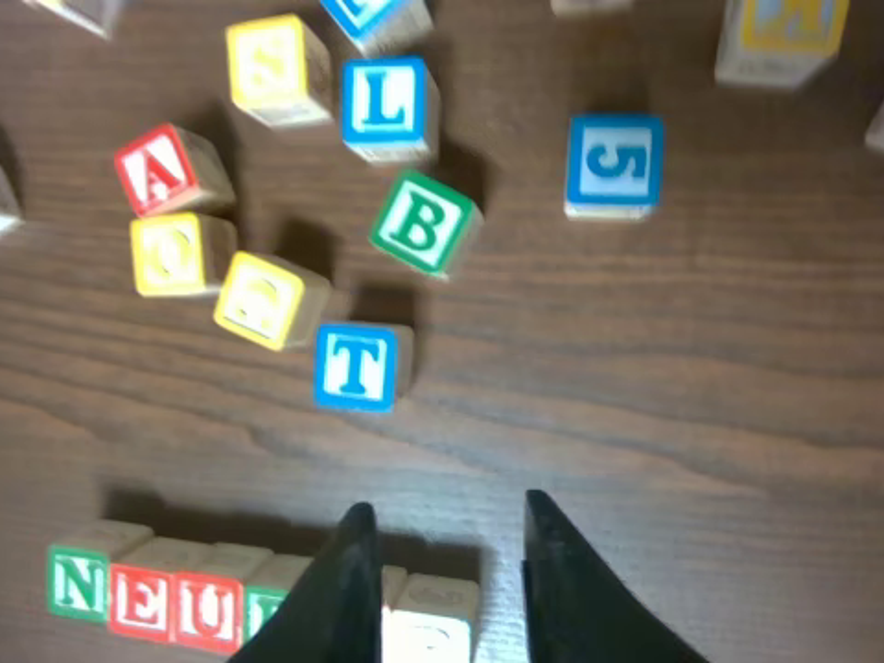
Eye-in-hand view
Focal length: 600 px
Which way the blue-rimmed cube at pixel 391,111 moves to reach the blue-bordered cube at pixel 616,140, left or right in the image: right.
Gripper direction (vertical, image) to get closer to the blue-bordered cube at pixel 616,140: up.
